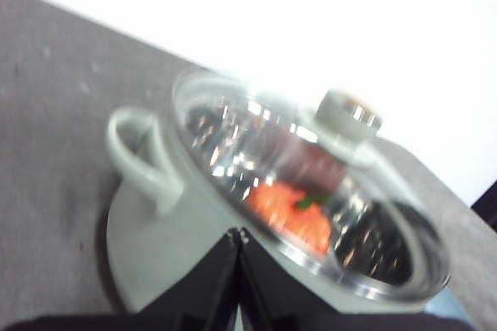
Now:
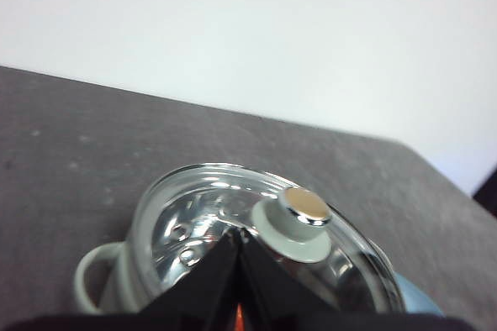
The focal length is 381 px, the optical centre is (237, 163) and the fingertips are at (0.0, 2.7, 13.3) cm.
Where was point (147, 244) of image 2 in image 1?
[184, 119]
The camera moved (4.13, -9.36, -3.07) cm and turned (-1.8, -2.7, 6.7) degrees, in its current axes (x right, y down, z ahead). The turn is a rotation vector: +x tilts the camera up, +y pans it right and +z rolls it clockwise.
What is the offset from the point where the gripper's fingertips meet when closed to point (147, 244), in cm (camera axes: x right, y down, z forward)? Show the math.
Same point in image 1: (184, 119)
Lens distortion: small
Without the rotation = (184, 119) rotated by (1.8, 2.7, -6.7) degrees = (197, 113)
Shift in y = 113 - 244 = -131 px
Pixels from centre = 113 - 163 = -50 px
Depth = (focal length * move down - pixels from centre * move ahead) / shift = (381 * (-9.36) - (-50) * (-3.07)) / (-131) = (-3566.16 - 153.5) / (-131) = -3719.66 / (-131) = 28.4 cm
Right of the camera = (x - centre x) * depth / focal length = (147 - 237) * 28.4 / 381 = -6.7 cm
Down from the camera = (y - centre y) * depth / focal length = (244 - 163) * 28.4 / 381 = 6.0 cm
Offset = (right, down, depth) - fingertips = (-6.7, 6.0, 28.4) - (0.0, 2.7, 13.3) = (-6.7, 3.3, 15.1) cm
Between the fingers? no
